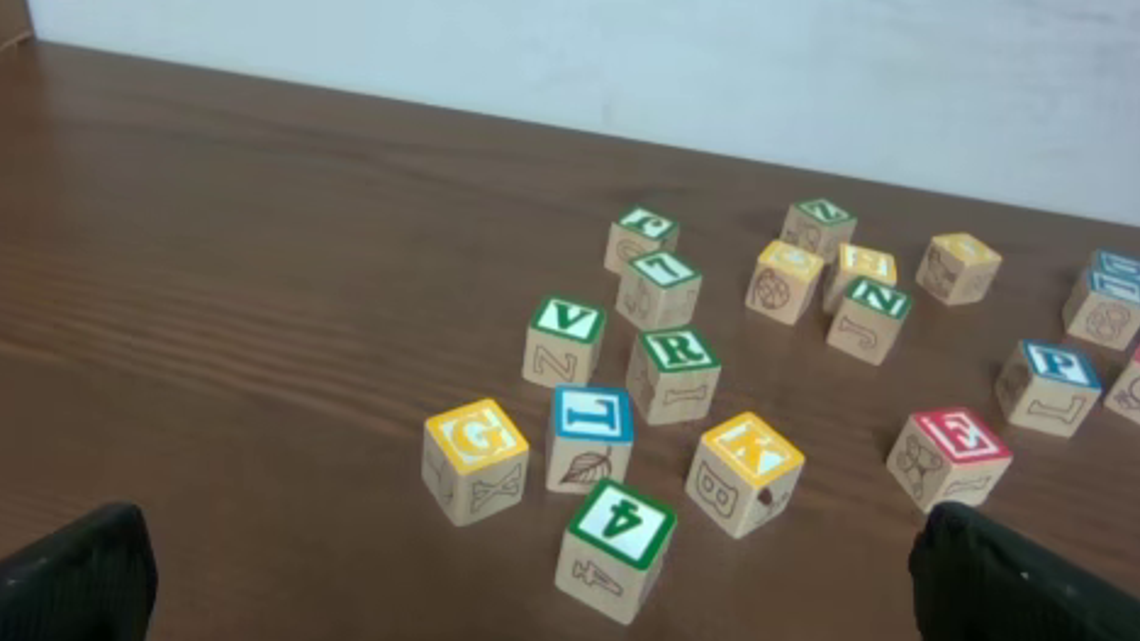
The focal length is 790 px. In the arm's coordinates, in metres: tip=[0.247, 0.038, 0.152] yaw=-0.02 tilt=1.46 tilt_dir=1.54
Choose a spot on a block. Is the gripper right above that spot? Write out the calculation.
Block: pixel (622, 527)
Going straight down, the gripper lands: below the image
Error right in the image ≈ 0.050 m
Error up in the image ≈ 0.119 m
Image right, in the arm's axes = (cos(yaw), sin(yaw)) = (cos(-0.02), sin(-0.02)) = (1.000, -0.020)
Image up, in the arm's axes = (-sin(yaw), cos(yaw)) = (0.020, 1.000)
Move = error right * image right + error up * image up = 0.050 * (1.000, -0.020) + 0.119 * (0.020, 1.000) = (0.052, 0.118) m
Goal = tip + move = (0.247, 0.038) + (0.052, 0.118) = (0.299, 0.156) m
Length of the move = sqrt(0.052^2 + 0.118^2) = 0.129 m
Lined up (within 0.02 m)? 0.129 >= 0.02, so no
